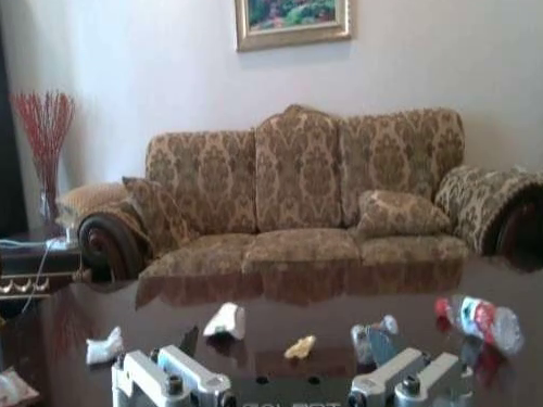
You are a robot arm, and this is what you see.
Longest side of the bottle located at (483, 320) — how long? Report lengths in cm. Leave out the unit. 20.8
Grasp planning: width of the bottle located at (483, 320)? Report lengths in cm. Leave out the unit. 7.1
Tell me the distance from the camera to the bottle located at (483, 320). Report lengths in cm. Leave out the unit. 74.1
